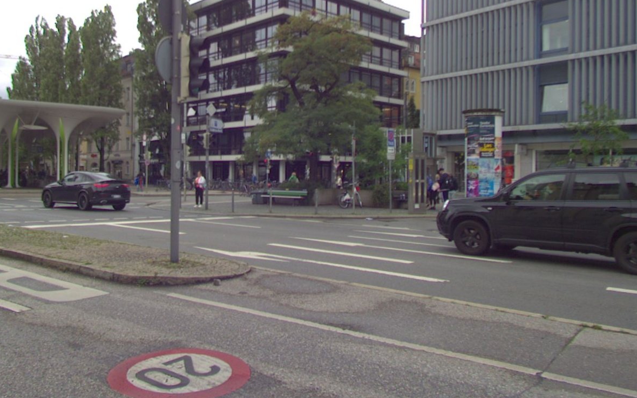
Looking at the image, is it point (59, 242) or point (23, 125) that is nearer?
point (59, 242)

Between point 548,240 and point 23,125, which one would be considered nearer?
point 548,240

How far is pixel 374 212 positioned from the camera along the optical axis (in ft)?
72.6

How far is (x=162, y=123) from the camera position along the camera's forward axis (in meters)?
57.2

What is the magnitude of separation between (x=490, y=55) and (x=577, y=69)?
219 inches

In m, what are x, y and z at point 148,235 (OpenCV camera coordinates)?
(-4.01, 0.86, 12.34)

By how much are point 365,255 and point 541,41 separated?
30.5 m

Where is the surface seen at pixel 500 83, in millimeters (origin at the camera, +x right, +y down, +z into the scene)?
(11912, -7595, 37954)

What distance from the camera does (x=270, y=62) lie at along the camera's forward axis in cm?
2657

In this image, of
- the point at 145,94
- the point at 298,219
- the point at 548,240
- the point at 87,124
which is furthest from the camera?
the point at 145,94

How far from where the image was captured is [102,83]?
230 feet

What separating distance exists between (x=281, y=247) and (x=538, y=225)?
15.0 ft

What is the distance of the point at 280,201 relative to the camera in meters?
26.6

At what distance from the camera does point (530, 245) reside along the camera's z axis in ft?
33.7

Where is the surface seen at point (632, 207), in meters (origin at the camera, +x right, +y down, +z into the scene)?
(4.76, 0.10, 9.23)

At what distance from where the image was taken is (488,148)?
2247cm

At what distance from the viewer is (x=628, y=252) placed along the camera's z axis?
9.40m

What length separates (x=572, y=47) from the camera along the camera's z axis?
3454 cm

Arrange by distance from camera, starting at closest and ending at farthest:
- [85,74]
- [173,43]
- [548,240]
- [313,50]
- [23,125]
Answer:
[173,43] < [548,240] < [313,50] < [23,125] < [85,74]

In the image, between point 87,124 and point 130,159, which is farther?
point 130,159

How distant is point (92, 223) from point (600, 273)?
491 inches

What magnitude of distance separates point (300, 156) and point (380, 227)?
7.56m

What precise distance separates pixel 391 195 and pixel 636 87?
63.9ft
